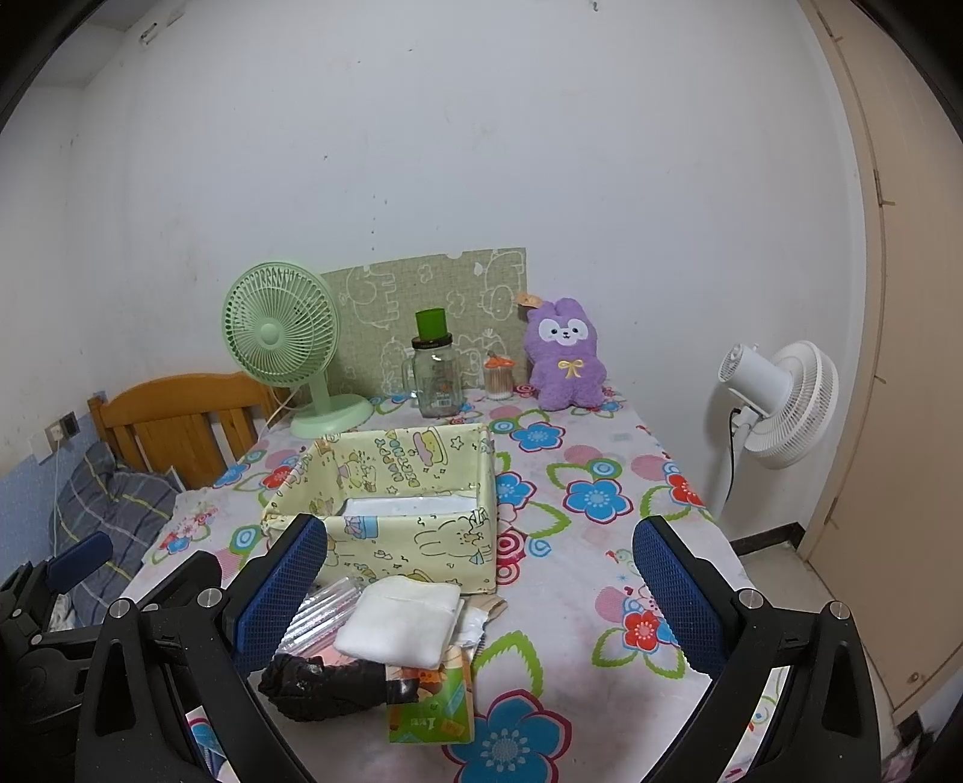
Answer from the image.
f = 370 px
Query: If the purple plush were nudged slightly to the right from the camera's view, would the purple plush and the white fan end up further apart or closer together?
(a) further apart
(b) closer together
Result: (b) closer together
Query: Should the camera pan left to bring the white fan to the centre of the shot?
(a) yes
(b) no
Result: (b) no
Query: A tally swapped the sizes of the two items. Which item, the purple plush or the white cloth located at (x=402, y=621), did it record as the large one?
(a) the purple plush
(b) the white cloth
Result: (b) the white cloth
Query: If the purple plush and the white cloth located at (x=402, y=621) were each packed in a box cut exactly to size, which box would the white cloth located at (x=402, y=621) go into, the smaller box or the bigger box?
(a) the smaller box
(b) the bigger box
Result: (a) the smaller box
